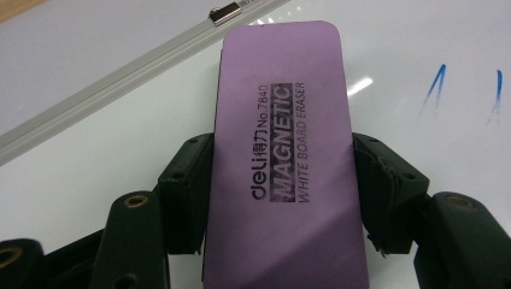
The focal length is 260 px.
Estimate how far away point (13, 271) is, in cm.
5.0
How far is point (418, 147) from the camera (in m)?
0.12
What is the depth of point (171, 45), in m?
0.15
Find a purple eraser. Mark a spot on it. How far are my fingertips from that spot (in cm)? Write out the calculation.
Where the fingertips would meet: at (279, 159), depth: about 11.2 cm
Purple eraser: at (285, 241), depth: about 7.6 cm
Forward = object depth - fingertip depth = 7.6 - 11.2 = -3.6 cm
Right of the fingertips: about -0.2 cm
Down from the fingertips: about 2.2 cm
Total distance = sqrt(forward^2 + right^2 + down^2) = sqrt((-3.6)^2 + (-0.2)^2 + 2.2^2) = 4.2 cm
